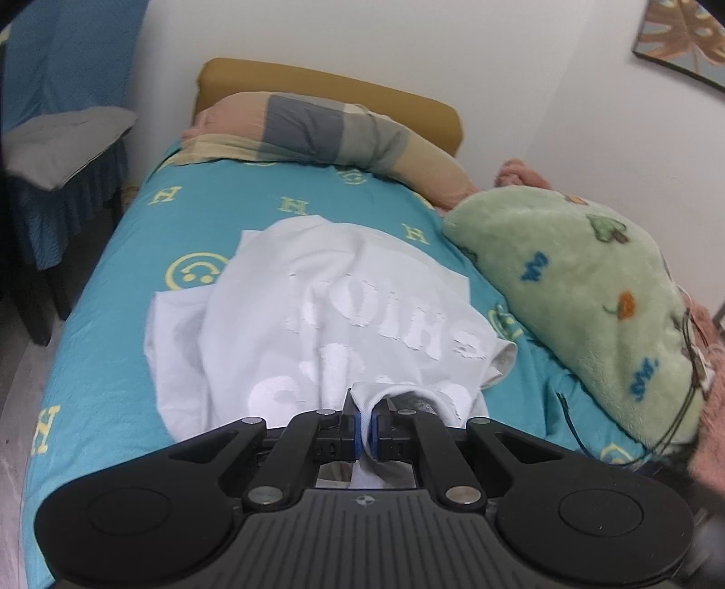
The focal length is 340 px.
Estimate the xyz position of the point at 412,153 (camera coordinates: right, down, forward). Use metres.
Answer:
(0.101, -0.341, 0.668)

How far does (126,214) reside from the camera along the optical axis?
39.1 cm

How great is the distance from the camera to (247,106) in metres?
0.55

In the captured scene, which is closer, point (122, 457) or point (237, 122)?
point (122, 457)

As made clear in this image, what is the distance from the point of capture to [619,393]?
1.183 ft

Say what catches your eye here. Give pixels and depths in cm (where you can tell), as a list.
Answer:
- green plush blanket [585,290]: 40.1 cm
- turquoise bedsheet [113,326]: 24.3 cm
- mustard headboard [326,82]: 79.3 cm
- blue-covered chair [59,113]
- striped bolster pillow [326,132]: 59.9 cm

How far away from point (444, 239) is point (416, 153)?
0.821 ft

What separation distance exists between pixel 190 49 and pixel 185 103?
182 mm

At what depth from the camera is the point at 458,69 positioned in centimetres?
89.0

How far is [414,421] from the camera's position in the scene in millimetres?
99

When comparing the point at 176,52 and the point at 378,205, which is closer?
the point at 378,205

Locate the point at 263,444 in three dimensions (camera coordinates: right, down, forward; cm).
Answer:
(-2.9, 3.8, 8.7)

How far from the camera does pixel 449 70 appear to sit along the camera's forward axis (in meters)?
0.89

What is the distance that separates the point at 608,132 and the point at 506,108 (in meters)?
0.40

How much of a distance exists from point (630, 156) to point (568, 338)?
2.648ft

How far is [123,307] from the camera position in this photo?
0.854ft

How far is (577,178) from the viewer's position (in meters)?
0.94

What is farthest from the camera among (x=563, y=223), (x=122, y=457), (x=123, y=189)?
(x=123, y=189)
